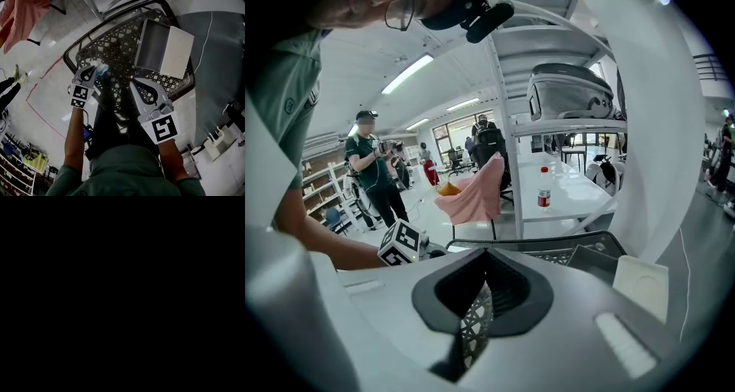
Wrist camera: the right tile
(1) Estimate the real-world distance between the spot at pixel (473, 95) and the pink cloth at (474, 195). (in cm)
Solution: roughly 407.5cm
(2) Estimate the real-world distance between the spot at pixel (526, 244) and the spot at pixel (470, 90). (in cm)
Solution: roughly 433.2cm
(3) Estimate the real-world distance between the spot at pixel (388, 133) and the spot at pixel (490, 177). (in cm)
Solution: roughly 617.1cm
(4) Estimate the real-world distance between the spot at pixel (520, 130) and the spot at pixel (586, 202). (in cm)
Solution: roughly 53.1cm
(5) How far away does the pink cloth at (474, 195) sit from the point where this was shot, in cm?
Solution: It's roughly 96.3cm from the lens.
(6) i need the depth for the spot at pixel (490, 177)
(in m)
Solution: About 0.946m from the camera.
